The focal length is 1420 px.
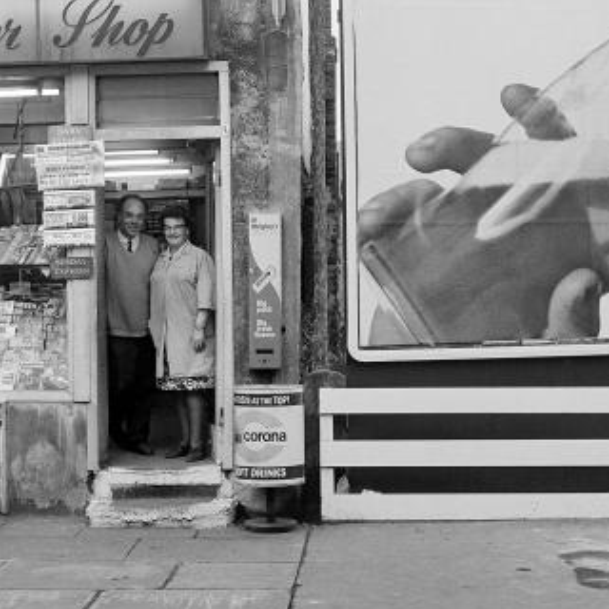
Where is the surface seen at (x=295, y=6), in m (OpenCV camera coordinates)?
(-0.06, -2.19, 10.37)

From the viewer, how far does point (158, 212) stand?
11.4 m

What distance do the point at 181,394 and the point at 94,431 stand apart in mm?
836

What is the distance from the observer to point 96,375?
10351 mm

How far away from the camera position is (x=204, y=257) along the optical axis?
34.7ft

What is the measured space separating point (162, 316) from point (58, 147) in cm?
153

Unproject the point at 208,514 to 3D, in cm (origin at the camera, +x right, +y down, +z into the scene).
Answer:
(-67, 146, 1003)

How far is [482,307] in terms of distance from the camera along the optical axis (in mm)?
10423

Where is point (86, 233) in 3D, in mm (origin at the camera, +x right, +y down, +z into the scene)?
(-1589, -518, 10319)

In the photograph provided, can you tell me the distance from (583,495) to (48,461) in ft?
12.4

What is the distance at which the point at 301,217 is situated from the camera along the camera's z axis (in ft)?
34.7

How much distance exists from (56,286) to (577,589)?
14.8ft

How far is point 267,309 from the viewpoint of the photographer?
32.7 feet

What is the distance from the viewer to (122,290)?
1101cm

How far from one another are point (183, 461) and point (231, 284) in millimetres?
1424

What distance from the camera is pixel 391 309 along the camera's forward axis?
407 inches

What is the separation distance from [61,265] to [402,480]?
2.89m

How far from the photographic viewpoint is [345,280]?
10.4 metres
